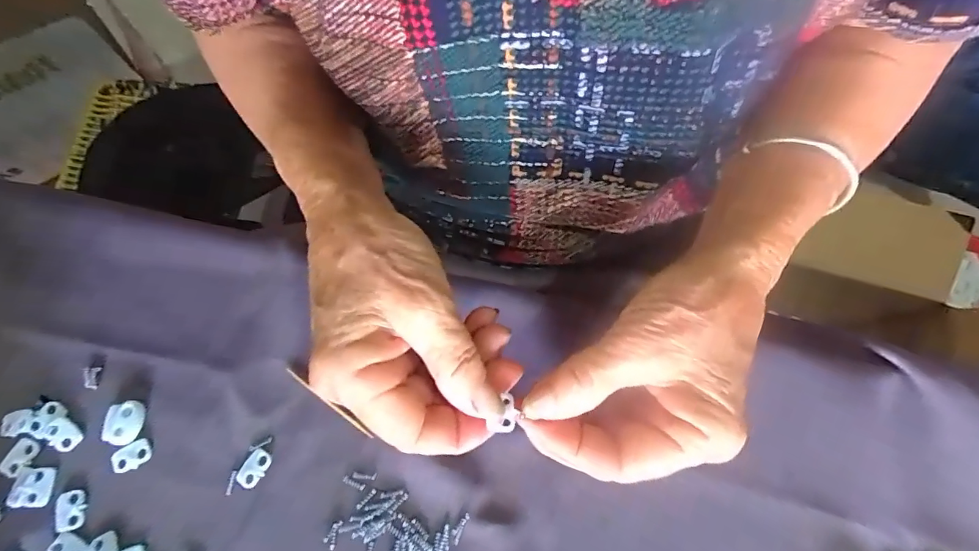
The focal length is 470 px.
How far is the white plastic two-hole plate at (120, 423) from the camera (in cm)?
24.9
